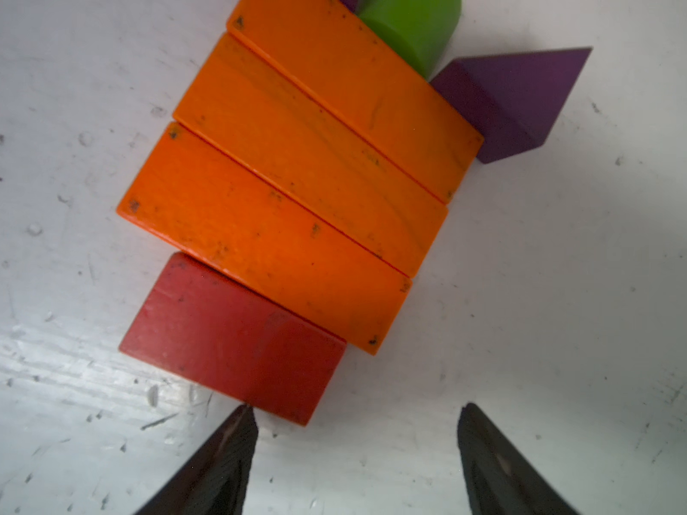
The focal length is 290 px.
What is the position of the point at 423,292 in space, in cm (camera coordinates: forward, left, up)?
(12.1, -3.4, -1.4)

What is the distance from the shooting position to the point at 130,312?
0.320 feet

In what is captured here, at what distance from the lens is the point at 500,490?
0.222 feet

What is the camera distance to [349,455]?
0.12m

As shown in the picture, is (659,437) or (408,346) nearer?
(408,346)

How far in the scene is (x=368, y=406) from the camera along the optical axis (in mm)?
119

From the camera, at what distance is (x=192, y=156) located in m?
0.09

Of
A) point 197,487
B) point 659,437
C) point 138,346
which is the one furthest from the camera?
point 659,437

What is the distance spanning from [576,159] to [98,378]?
212 millimetres

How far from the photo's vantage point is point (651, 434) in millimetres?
164

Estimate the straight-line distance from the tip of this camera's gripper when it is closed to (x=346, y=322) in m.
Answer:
0.03

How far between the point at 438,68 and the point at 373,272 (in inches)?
3.28

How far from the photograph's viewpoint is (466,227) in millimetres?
124

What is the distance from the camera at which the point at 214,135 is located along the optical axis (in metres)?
0.09

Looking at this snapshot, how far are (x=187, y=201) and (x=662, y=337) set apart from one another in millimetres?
251

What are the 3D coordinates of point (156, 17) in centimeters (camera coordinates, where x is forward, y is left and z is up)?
(9.3, 5.9, 7.0)

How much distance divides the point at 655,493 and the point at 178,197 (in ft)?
0.97

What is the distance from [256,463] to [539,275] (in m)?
0.14

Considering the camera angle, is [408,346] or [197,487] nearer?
[197,487]

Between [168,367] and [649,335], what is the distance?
0.24 metres

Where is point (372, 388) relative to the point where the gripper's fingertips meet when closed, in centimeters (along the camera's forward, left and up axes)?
(2.4, -0.7, 0.0)

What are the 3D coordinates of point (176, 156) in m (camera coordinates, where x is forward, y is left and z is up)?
(0.085, 0.047, 0.027)

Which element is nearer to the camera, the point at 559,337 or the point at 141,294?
the point at 141,294

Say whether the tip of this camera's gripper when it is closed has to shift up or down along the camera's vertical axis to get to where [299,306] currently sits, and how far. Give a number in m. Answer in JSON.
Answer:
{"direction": "up", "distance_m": 0.035}

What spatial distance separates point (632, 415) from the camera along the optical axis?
0.16m

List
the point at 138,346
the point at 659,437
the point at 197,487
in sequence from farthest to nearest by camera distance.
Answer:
the point at 659,437, the point at 138,346, the point at 197,487

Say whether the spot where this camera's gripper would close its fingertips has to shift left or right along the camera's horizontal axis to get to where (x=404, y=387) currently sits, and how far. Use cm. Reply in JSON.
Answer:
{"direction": "right", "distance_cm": 2.1}
